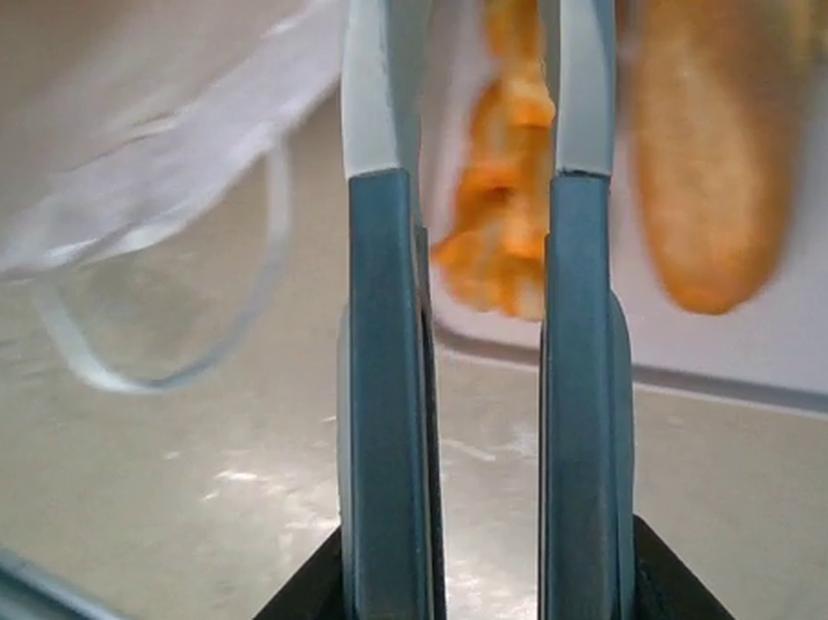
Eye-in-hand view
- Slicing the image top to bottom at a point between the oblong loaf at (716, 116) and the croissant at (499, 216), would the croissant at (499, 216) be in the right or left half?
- left
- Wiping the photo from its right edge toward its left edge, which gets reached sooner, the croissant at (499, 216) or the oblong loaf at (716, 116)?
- the oblong loaf
